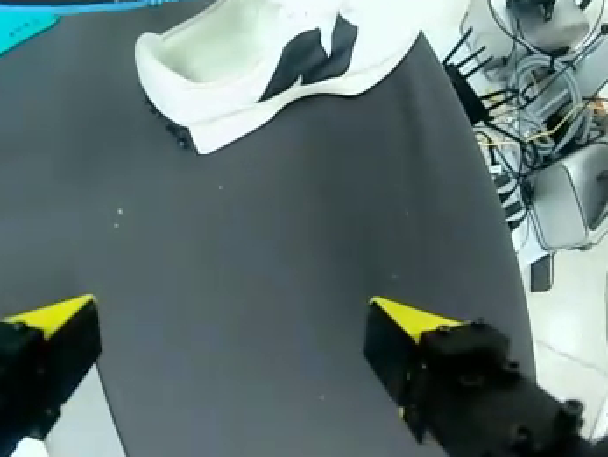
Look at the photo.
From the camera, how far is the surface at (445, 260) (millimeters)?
317
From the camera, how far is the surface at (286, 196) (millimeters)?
323
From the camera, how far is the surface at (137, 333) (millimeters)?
307
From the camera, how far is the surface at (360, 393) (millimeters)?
303
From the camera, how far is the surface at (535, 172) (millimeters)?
911
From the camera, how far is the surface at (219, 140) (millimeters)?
315
